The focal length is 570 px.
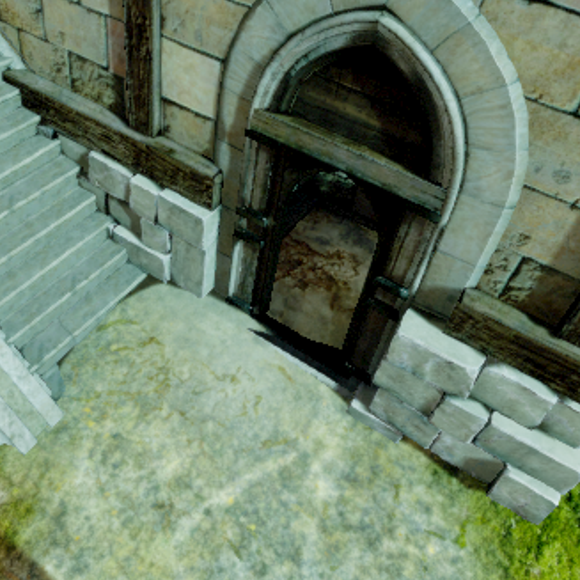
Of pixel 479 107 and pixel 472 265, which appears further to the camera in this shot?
pixel 472 265

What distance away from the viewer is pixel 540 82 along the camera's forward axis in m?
3.53

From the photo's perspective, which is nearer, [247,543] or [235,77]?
[235,77]

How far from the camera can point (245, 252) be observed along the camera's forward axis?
594cm

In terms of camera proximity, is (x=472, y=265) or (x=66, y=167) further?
(x=66, y=167)

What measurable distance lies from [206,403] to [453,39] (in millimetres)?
4120

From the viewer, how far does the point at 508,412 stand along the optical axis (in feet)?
16.6

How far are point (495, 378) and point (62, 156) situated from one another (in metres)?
5.06

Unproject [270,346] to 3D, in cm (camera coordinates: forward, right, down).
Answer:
(641, -23, 55)

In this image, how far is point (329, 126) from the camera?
4538 mm

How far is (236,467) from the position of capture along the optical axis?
18.5 feet

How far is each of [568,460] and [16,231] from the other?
5.52m

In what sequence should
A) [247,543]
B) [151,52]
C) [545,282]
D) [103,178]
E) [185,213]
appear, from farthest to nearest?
[103,178], [185,213], [247,543], [151,52], [545,282]

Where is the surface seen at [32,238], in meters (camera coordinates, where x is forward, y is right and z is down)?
(5.83, -2.72, -0.58)

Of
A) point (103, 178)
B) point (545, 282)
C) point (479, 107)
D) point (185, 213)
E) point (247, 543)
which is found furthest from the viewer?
point (103, 178)

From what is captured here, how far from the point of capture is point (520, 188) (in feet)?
13.4

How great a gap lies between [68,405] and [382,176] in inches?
148

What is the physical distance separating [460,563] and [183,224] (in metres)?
3.90

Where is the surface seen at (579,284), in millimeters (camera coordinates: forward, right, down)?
(4358, 2103, -91)

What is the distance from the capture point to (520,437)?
16.5 feet

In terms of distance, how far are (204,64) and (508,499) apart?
4.63 meters

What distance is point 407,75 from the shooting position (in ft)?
12.6

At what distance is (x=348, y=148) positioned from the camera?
442cm
